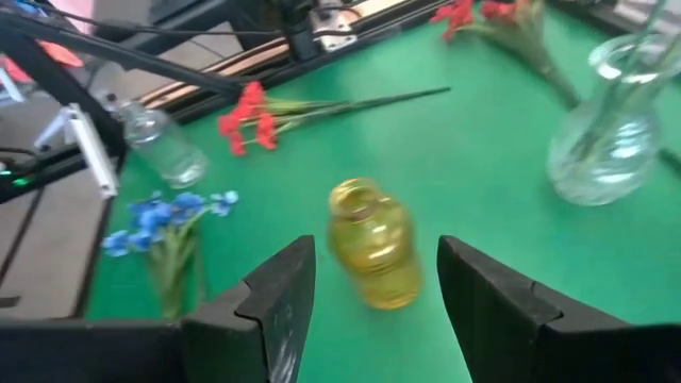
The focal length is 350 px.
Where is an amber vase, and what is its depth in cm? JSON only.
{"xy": [369, 225], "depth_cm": 23.3}
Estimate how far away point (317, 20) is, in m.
0.569
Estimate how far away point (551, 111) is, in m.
0.392
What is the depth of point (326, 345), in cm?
30.2
